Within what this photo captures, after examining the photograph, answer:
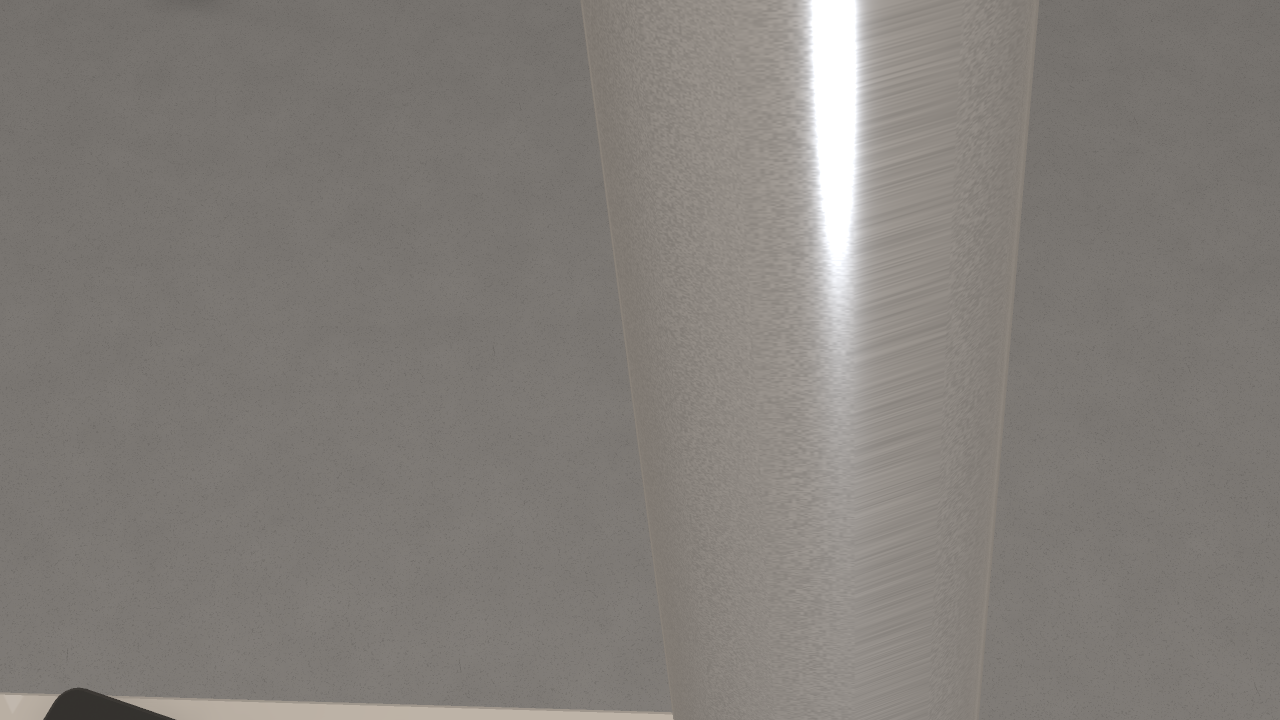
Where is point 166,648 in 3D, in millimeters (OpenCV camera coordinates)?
(-460, 280, 1573)

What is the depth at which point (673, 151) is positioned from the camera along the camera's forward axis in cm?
25.8

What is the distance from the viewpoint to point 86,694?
73.9 cm

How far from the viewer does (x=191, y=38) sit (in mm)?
2092

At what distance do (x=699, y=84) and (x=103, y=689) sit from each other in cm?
144.6

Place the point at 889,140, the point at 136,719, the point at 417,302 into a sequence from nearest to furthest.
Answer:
1. the point at 889,140
2. the point at 136,719
3. the point at 417,302

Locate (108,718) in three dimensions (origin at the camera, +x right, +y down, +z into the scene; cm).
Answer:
(-24.0, 16.2, 73.2)

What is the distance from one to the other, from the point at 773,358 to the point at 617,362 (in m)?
1.502

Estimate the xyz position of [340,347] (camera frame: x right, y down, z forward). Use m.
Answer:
(-0.332, -0.014, 1.792)

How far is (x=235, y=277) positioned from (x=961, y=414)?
5.386ft

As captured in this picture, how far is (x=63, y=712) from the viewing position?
73.4cm

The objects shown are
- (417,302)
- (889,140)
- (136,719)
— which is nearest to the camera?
(889,140)

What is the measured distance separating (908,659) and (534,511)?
1.340 meters

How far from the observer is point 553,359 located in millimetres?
1782

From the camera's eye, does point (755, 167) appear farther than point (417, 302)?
No

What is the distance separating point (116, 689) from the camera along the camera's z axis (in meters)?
1.547

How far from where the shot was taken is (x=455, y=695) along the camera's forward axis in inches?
60.75

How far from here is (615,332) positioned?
180.5 cm

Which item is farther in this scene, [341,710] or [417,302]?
[417,302]

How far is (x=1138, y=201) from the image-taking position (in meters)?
1.923

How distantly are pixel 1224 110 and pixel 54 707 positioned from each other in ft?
5.530

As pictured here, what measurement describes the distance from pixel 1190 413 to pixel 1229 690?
12.74 inches

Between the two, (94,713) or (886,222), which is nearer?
(886,222)
